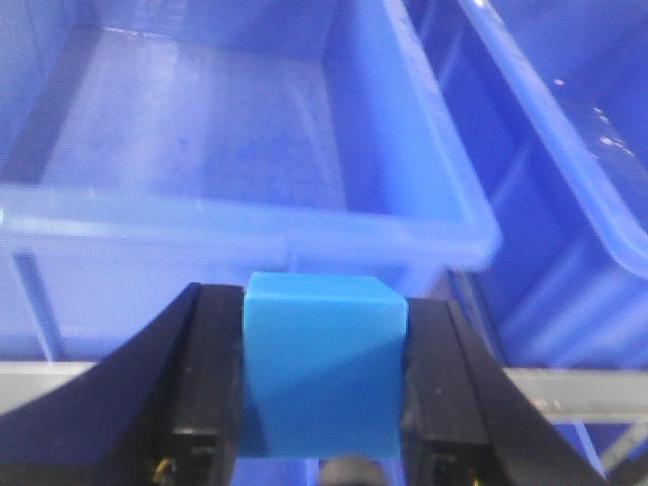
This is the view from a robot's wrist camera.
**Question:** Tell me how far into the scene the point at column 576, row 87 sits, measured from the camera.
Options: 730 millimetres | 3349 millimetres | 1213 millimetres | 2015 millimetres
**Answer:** 730 millimetres

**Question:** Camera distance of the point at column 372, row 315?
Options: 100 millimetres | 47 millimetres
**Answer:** 100 millimetres

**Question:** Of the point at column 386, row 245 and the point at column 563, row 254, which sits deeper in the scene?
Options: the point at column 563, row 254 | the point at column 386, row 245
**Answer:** the point at column 563, row 254

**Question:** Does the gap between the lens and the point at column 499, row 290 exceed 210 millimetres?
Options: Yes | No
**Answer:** Yes

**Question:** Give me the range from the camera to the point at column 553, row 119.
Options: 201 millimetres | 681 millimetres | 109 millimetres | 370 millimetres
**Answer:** 370 millimetres

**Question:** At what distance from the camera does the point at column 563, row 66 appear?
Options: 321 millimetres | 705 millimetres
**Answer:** 705 millimetres

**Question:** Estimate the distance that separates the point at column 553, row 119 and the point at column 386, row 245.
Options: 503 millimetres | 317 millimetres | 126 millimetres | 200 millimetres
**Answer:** 200 millimetres

